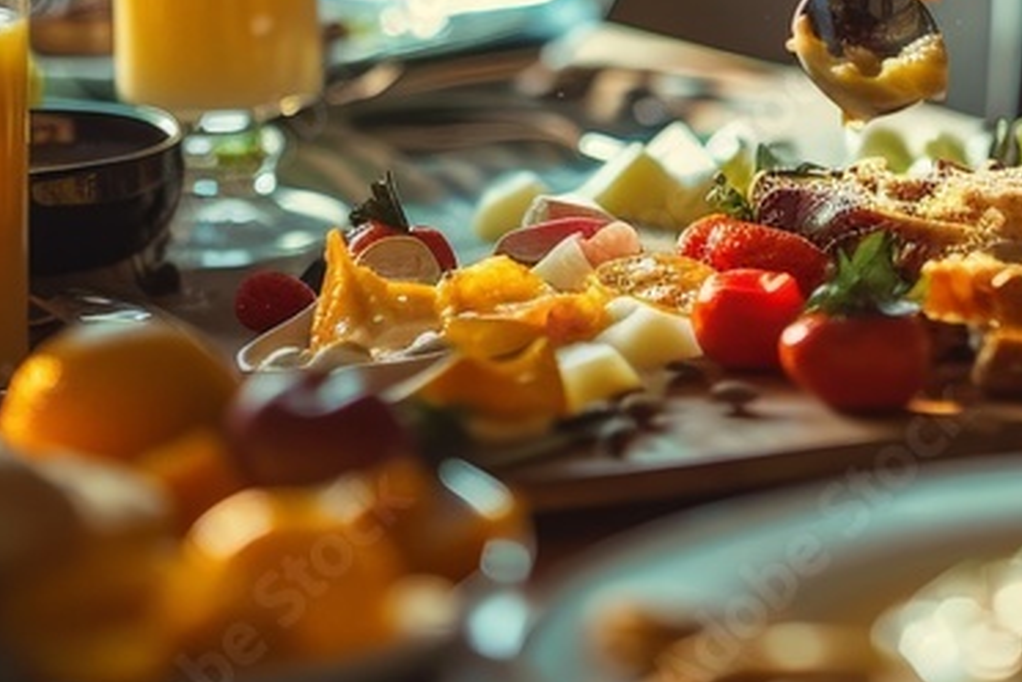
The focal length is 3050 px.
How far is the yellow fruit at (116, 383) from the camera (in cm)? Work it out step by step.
Endpoints: (11, 378), (229, 405)
Real size ~ 7.5 cm
Size in the image = sqrt((229 - 11)**2 + (405 - 378)**2) = 220 px
Depth = focal length * real size / size in the image = 3050 * 7.5 / 220 = 104.0 cm
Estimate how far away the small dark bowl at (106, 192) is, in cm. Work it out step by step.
Endpoints: (97, 101), (97, 275)
Real size ~ 8.7 cm
Size in the image = 275 - 101 = 174 px
Depth = focal length * real size / size in the image = 3050 * 8.7 / 174 = 152.5 cm
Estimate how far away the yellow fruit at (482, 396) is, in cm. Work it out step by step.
Endpoints: (414, 399), (560, 368)
Real size ~ 5.7 cm
Size in the image = sqrt((560 - 414)**2 + (399 - 368)**2) = 149 px
Depth = focal length * real size / size in the image = 3050 * 5.7 / 149 = 116.7 cm
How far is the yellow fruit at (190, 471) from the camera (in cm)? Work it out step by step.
Endpoints: (146, 476), (216, 430)
Real size ~ 2.7 cm
Size in the image = sqrt((216 - 146)**2 + (476 - 430)**2) = 84 px
Depth = focal length * real size / size in the image = 3050 * 2.7 / 84 = 98.0 cm
